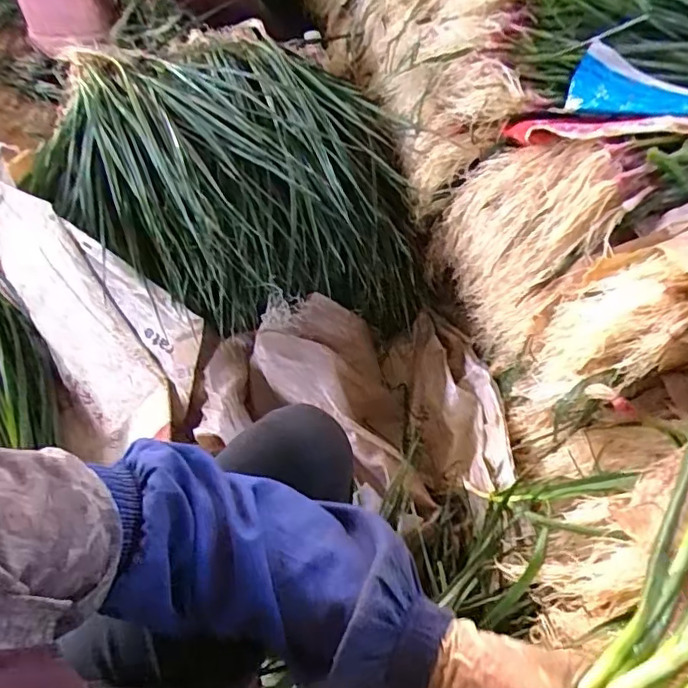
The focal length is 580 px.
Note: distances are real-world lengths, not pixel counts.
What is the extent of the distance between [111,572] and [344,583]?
0.143 meters

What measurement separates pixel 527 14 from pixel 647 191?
32.6 cm

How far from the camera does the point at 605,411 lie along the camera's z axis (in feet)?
2.148

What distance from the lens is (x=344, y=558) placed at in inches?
15.49

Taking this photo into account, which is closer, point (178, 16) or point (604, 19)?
point (604, 19)

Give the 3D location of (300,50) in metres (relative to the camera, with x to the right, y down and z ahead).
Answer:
(-0.086, -0.579, 1.150)

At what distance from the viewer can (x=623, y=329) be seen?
0.590 m

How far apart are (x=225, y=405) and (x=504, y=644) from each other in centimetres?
55.3

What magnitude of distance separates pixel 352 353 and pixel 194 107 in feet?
1.553

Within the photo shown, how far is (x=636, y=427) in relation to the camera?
2.062ft

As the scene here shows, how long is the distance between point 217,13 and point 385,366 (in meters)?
0.812

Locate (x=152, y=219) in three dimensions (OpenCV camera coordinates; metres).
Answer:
(-0.290, -0.189, 0.884)

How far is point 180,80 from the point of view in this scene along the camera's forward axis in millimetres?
1021

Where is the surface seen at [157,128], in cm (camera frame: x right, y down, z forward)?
(-29.5, -34.0, 92.1)

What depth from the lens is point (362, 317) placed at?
3.020 ft

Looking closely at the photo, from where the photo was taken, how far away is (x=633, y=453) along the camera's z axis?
2.021 feet

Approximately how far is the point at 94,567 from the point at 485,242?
619mm

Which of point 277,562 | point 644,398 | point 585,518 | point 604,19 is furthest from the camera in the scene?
point 604,19

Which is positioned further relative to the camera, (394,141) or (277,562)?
(394,141)

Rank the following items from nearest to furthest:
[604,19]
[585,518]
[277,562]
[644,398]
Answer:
1. [277,562]
2. [585,518]
3. [644,398]
4. [604,19]

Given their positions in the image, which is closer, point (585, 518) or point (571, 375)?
point (585, 518)

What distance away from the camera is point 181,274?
863mm

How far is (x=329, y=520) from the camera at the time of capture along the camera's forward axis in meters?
0.418
